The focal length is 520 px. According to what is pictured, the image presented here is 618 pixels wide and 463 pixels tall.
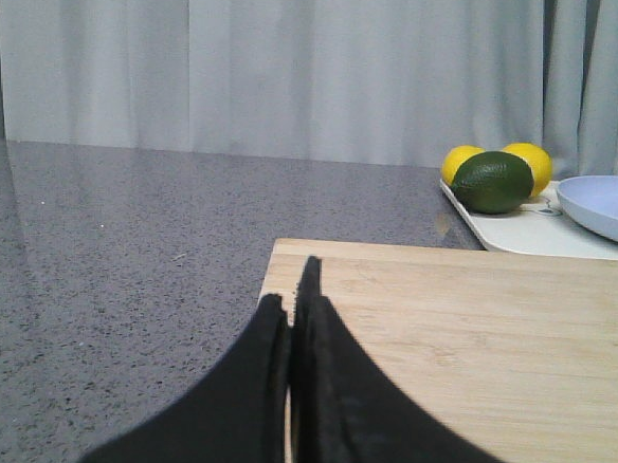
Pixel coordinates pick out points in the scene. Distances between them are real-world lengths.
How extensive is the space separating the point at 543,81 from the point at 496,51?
3.08 inches

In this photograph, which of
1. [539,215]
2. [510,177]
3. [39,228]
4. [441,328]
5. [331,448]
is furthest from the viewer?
[539,215]

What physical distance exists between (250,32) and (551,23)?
412mm

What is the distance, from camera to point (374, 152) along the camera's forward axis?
785mm

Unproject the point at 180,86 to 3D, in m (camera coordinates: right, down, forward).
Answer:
(-0.189, -0.214, 0.756)

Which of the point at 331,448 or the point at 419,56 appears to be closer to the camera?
the point at 331,448

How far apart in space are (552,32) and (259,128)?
426 millimetres

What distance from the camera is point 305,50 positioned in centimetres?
73.6

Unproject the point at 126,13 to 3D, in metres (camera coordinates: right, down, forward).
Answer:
(-0.257, -0.307, 0.722)

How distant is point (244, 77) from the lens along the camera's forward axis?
0.749 meters

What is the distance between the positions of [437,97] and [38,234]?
551 millimetres

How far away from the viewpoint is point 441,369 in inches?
10.45

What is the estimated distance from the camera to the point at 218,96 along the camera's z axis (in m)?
0.760

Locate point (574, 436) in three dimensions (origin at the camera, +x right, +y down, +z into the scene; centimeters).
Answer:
(11.2, 8.6, 22.6)

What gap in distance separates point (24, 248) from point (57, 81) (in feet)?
1.442

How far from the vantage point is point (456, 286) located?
356 millimetres

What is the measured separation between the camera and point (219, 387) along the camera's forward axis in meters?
0.075

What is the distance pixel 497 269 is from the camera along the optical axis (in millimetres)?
389

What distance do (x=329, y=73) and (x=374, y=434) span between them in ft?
2.391

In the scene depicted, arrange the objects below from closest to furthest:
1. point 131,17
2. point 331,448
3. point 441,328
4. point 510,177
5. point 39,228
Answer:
point 331,448 → point 441,328 → point 39,228 → point 510,177 → point 131,17

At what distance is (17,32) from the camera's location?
73.4cm

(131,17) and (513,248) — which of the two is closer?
(513,248)

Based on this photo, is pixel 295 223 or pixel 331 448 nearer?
pixel 331 448
